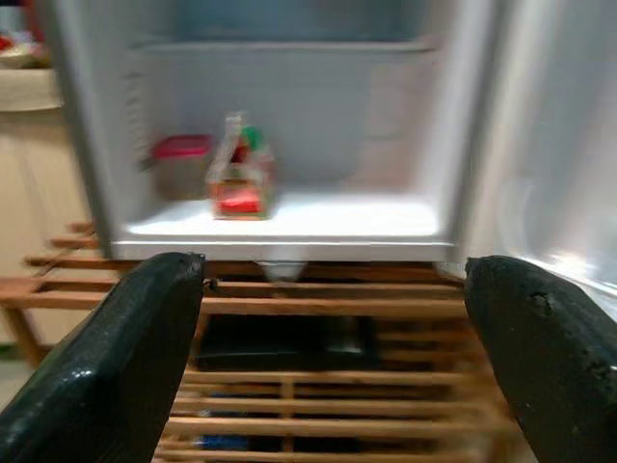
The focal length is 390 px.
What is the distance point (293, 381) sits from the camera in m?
0.53

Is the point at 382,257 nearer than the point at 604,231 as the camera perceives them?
No

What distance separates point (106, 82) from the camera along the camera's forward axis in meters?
0.39

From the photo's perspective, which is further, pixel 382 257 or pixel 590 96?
pixel 382 257

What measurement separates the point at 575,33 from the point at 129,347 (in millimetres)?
300

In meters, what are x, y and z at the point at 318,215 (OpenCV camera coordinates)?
(0.012, -0.014, 0.483)

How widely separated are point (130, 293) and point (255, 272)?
1.259ft

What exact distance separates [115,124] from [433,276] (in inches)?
15.15

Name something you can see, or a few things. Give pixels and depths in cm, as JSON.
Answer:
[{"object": "wooden rack", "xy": [328, 307], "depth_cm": 39.2}]

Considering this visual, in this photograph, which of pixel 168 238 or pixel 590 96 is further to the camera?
pixel 168 238

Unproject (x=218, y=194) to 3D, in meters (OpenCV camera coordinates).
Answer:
(-0.106, -0.038, 0.455)

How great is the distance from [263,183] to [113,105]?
179 millimetres

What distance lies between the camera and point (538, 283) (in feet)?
0.24

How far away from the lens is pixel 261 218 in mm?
467

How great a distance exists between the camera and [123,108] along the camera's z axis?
1.390 ft

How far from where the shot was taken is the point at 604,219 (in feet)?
0.85

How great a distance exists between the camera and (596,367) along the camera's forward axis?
2.34 inches

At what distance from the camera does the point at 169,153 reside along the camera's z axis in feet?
1.58
